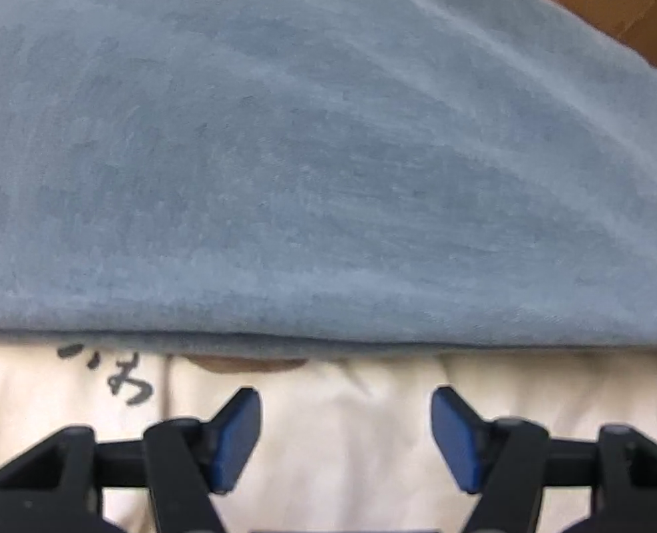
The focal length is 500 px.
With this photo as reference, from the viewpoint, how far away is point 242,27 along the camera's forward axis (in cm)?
21.1

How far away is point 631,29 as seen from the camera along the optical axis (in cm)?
32.0

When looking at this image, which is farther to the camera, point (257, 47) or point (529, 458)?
point (257, 47)

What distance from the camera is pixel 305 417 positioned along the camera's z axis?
18.5 cm

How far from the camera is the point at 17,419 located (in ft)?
0.50

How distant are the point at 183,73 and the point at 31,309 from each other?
117 millimetres

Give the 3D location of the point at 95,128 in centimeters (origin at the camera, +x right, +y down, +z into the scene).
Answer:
(-9.8, -5.8, 18.6)

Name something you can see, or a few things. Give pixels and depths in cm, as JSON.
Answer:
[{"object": "white bedsheet", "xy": [349, 412], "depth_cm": 19.0}, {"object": "folded blue-grey garment", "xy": [250, 132], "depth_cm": 19.8}]

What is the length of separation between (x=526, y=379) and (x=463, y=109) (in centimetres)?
13.2

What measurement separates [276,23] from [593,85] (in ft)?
0.64

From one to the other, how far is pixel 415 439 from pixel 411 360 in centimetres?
3.3

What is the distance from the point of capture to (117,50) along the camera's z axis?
0.20 m

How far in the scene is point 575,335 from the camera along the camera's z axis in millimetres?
189

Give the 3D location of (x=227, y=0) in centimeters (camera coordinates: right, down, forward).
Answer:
(-5.0, -13.0, 21.4)

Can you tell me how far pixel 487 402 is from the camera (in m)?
0.20

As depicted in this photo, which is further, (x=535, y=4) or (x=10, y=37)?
(x=535, y=4)

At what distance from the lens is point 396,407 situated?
0.20m

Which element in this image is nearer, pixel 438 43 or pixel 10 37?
pixel 10 37
